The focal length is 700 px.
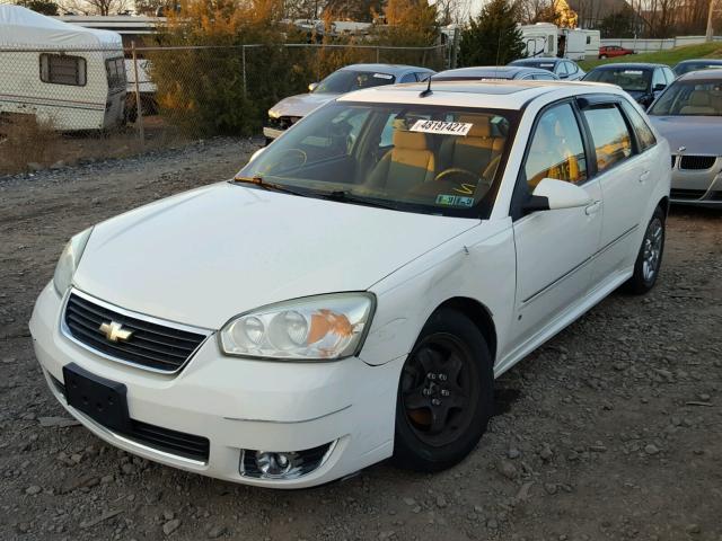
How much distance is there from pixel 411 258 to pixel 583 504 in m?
1.27

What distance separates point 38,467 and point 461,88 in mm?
3043

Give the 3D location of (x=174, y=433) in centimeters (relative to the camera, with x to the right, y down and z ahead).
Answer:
(-69, 61, 261)

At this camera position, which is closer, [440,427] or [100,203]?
[440,427]

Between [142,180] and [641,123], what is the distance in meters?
7.13

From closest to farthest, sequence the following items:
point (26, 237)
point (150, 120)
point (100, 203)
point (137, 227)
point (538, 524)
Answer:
point (538, 524) < point (137, 227) < point (26, 237) < point (100, 203) < point (150, 120)

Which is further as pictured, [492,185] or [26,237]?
[26,237]

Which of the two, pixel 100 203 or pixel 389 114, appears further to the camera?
pixel 100 203

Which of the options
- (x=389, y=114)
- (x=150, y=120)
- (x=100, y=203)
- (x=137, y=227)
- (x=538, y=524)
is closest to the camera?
(x=538, y=524)

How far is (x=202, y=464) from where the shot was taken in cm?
261

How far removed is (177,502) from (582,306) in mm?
2692

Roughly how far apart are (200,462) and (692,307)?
4.10 metres

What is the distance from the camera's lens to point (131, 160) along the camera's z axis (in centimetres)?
1243

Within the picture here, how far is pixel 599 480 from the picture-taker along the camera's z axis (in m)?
3.13

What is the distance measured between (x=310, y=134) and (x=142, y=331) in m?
2.06

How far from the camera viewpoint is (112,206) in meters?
8.36

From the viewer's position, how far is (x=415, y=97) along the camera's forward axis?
4.07m

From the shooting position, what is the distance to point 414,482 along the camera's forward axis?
306 cm

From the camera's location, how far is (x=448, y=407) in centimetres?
314

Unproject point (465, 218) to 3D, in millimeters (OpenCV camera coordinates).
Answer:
(492, -247, 3316)

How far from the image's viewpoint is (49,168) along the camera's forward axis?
445 inches

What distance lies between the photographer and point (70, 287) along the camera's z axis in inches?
119

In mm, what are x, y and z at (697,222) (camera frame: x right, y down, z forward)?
(3855, -549, 8047)
